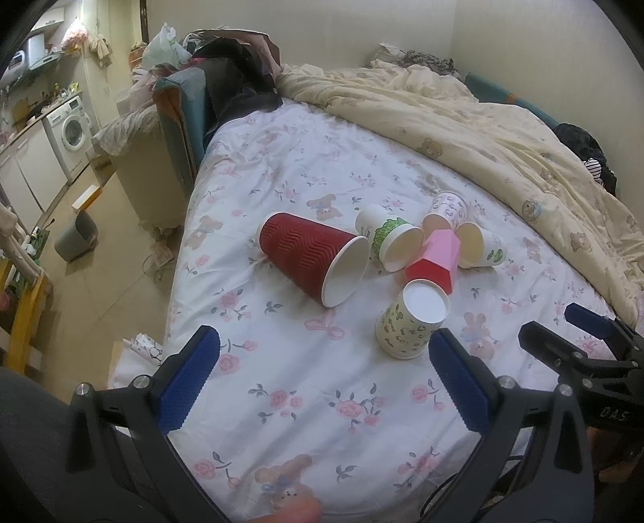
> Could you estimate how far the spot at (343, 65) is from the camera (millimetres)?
1197 millimetres
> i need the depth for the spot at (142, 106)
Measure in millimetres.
519 millimetres
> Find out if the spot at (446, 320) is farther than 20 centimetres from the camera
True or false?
true
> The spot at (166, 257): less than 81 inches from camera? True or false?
true
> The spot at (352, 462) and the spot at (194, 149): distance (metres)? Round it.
0.61 metres
